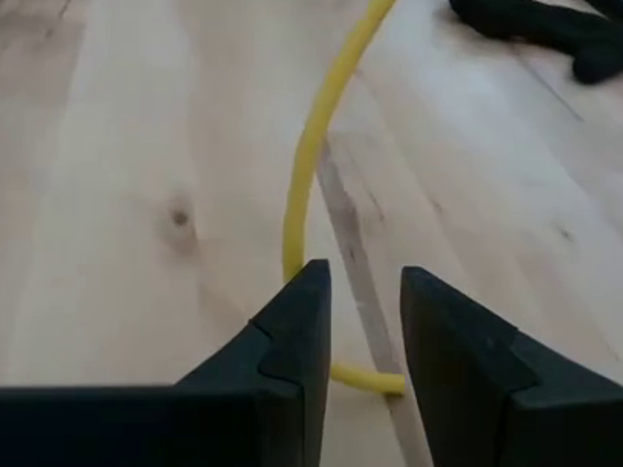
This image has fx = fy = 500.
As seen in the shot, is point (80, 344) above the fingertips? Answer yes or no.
No.
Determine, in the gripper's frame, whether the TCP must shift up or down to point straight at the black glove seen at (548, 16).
You'd move up.
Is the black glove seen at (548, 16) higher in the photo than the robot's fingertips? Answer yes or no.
Yes.
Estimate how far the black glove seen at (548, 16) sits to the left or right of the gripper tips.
It's 6.4 in to the right.
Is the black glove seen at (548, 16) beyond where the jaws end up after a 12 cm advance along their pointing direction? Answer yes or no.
Yes
